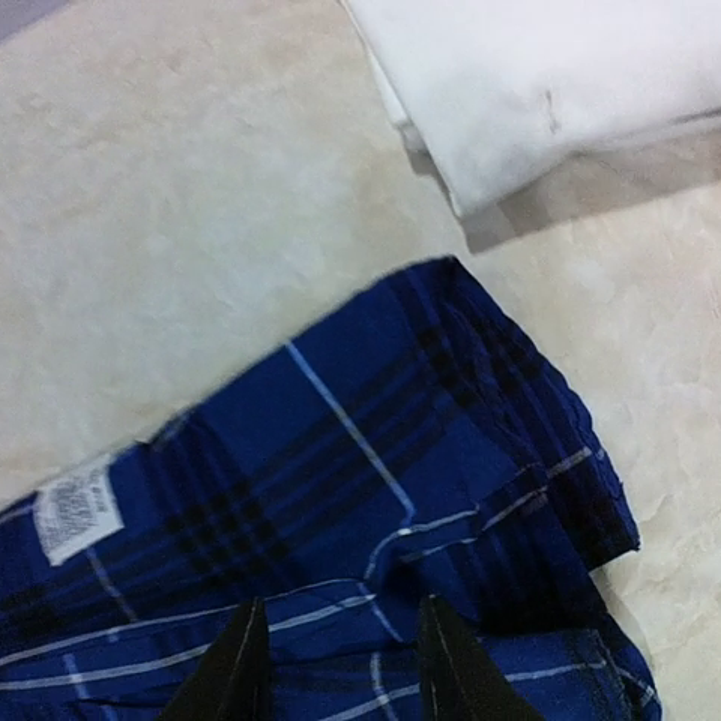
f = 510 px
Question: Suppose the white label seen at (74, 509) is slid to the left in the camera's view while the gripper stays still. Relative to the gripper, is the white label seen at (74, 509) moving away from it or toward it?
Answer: Away from it

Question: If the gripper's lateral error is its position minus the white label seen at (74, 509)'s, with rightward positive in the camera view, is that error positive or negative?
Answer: Positive

